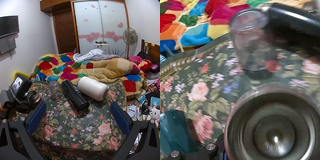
depth to the teal lid located at [171, 132]: 16.3 cm
the surface at [266, 101] z-depth: 7.5 cm
the red steel cup located at [275, 138] range from camera: 7.2 cm
the surface at [278, 76] camera range: 20.4 cm
camera depth of the surface at [178, 110]: 19.6 cm
the surface at [308, 82] camera depth: 18.3 cm
